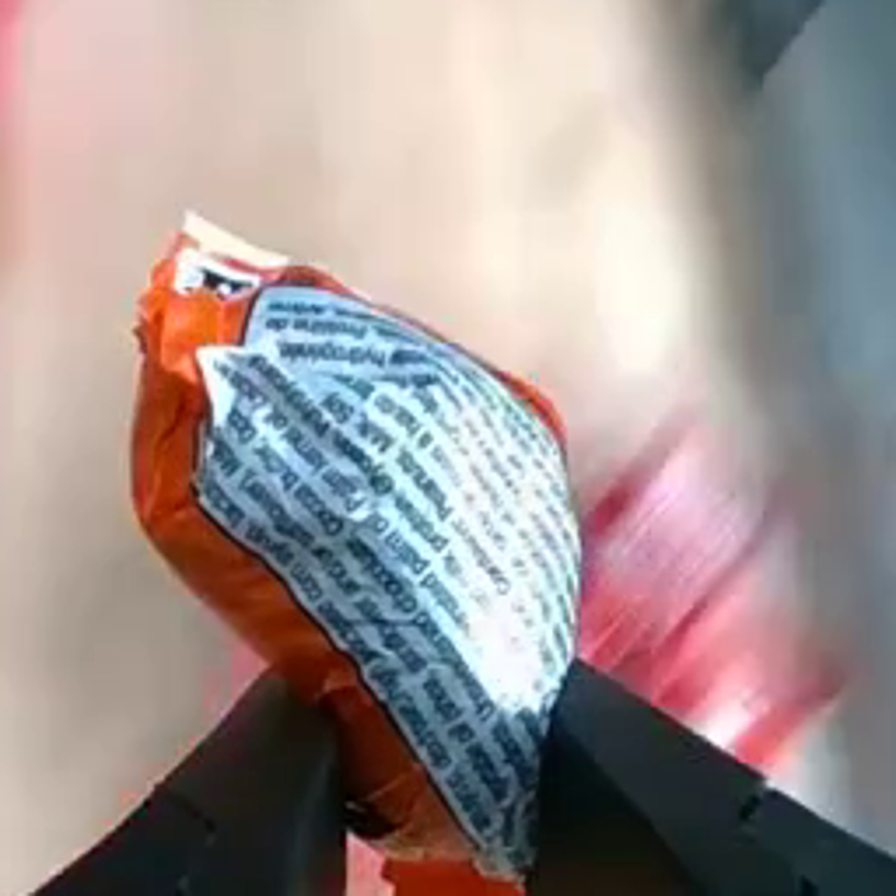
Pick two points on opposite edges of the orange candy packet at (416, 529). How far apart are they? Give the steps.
True span ≈ 3.3 cm
Edge pixels: (243, 640), (562, 437)
Span in pixels = √((562 − 243)² + (640 − 437)²) = 378 px
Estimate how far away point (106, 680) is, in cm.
36.4
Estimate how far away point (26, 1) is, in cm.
46.4
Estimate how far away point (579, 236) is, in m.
0.526
